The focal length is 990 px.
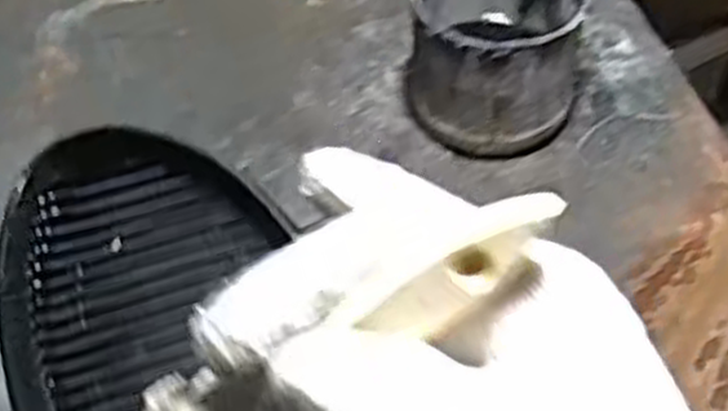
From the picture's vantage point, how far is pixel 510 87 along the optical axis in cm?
50.5

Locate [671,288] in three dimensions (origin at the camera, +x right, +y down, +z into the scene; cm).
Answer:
(16.2, 4.4, 50.7)

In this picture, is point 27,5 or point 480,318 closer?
point 480,318

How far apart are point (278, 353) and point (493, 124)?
12.23 inches

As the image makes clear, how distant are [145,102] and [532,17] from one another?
0.745 ft

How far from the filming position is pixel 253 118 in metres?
0.58

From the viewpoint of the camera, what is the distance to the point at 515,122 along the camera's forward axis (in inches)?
20.67

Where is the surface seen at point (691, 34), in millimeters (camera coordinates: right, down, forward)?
(322, -169, 958)

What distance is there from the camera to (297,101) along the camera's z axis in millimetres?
584

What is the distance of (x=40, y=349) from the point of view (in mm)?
323

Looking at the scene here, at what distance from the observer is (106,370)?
0.32 meters

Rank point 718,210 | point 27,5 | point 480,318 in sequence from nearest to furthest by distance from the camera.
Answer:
1. point 480,318
2. point 718,210
3. point 27,5

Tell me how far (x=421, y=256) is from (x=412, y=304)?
0.039 feet

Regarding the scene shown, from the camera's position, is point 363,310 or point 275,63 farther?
point 275,63

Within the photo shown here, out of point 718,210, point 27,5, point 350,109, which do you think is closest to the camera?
point 718,210

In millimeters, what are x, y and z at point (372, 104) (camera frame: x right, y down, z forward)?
(5, -58, 577)

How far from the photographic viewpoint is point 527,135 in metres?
0.53

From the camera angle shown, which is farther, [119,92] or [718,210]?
[119,92]

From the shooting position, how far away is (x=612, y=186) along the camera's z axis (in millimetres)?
525

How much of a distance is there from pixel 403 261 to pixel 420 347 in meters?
0.02

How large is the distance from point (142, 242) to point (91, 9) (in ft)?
1.07

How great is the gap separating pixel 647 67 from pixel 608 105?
0.04 meters

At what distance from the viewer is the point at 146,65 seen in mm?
601
